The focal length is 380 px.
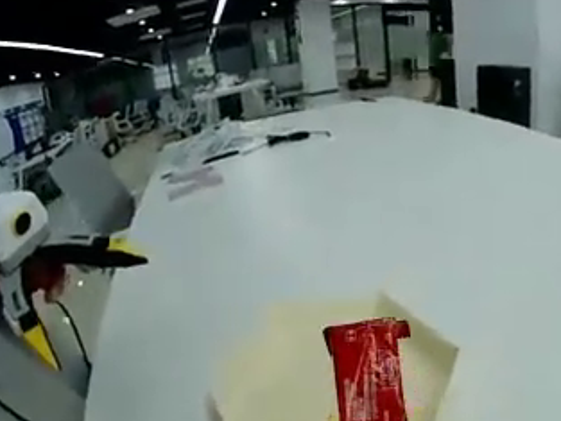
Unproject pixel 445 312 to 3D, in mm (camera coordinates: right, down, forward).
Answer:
(175, 108, 366)

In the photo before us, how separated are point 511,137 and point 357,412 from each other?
1.098 m

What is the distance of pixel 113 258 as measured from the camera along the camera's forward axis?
1.271ft

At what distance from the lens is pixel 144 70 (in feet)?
21.430

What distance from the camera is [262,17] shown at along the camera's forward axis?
637.6 centimetres

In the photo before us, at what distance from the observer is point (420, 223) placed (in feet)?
1.857

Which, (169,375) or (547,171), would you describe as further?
(547,171)

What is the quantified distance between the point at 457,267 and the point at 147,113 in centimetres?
721.2

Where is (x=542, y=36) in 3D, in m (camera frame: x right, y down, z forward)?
(1.755, -1.385, 2.075)

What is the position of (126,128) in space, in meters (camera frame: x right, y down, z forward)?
(-2.962, -1.614, 6.676)

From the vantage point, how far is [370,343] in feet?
0.459

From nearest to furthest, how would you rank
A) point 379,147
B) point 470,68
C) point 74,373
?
point 74,373 < point 379,147 < point 470,68

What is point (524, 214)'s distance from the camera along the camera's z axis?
52.7 centimetres

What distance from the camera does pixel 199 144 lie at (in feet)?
4.435

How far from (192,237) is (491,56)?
298.1cm

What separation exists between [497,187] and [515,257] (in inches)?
10.38

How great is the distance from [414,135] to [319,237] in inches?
25.68

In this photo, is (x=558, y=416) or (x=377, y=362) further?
(x=558, y=416)

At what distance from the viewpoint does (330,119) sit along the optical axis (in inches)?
59.20

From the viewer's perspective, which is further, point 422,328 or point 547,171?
point 547,171

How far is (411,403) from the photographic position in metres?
0.267

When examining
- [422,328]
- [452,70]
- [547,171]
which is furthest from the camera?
[452,70]

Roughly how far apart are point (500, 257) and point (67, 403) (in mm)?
585
